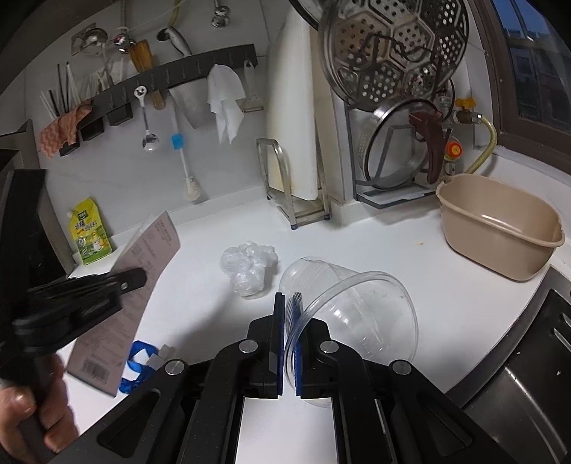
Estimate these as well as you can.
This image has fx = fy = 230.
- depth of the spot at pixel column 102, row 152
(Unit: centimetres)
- about 45.3 cm
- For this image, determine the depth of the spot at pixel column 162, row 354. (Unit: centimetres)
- about 22.2 cm
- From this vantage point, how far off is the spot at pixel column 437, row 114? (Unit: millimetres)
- about 263 mm
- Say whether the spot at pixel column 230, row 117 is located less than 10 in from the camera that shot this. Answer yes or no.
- no
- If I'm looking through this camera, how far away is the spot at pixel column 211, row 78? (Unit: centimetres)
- about 42.0 cm
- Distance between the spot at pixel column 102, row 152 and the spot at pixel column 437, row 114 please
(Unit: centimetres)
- about 74.7 cm
